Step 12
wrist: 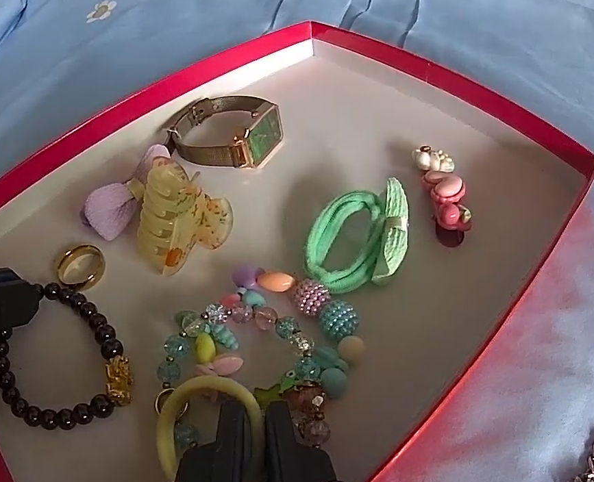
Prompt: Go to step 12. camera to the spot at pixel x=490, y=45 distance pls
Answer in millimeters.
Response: About 296 mm

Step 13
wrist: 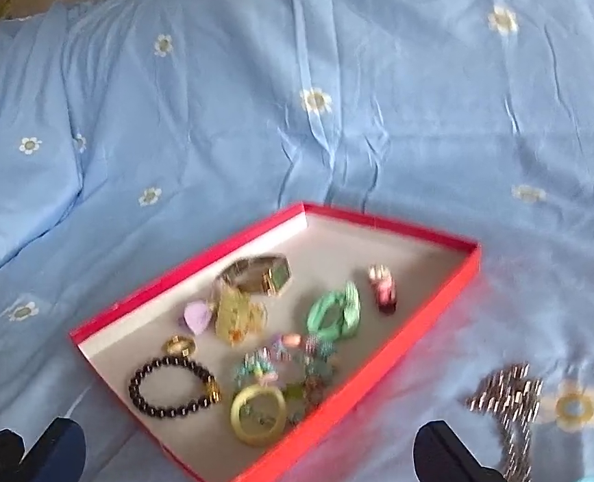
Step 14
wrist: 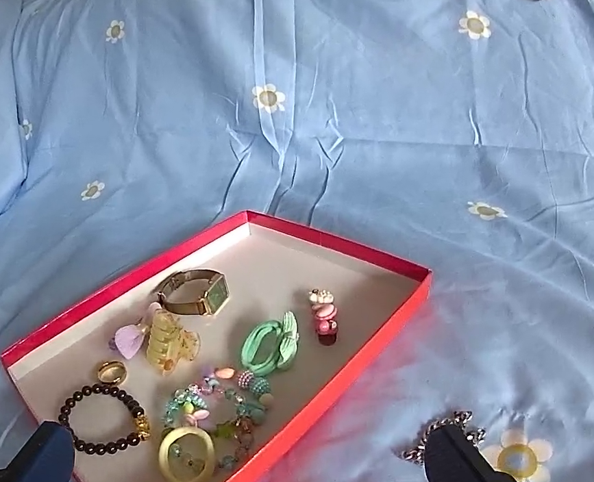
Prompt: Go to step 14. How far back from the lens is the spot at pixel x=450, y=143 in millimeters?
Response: About 518 mm

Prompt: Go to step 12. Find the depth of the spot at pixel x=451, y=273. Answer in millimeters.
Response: About 161 mm

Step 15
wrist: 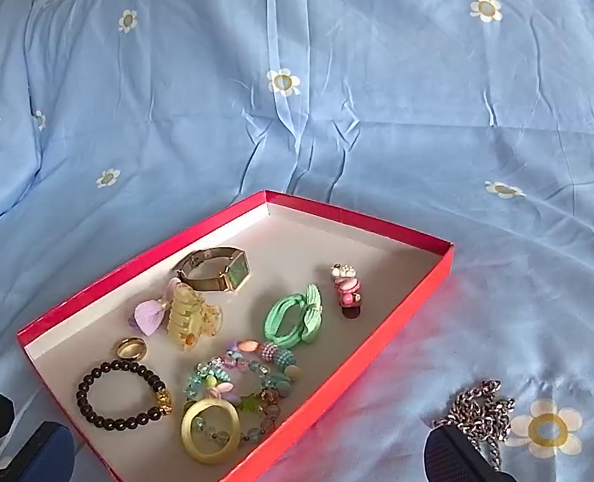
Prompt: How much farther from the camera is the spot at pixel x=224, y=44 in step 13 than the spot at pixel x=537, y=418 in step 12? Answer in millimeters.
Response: 530 mm

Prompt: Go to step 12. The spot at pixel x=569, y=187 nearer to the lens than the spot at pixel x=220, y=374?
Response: Nope

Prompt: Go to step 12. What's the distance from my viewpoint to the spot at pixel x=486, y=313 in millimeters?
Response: About 146 mm

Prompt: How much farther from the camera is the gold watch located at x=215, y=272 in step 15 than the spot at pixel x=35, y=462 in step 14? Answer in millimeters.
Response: 291 mm

